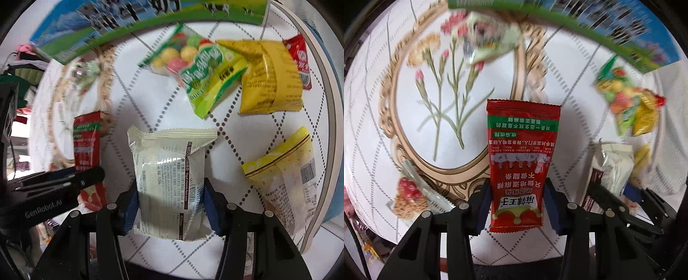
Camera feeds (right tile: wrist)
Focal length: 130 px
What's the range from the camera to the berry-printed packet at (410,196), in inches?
4.4 in.
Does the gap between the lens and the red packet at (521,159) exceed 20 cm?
No.
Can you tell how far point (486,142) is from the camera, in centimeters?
12.9 cm.
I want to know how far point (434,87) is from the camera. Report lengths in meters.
0.110 m.
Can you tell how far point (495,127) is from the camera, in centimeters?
9.0 cm.
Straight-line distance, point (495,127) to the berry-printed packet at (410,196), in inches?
5.4 in.
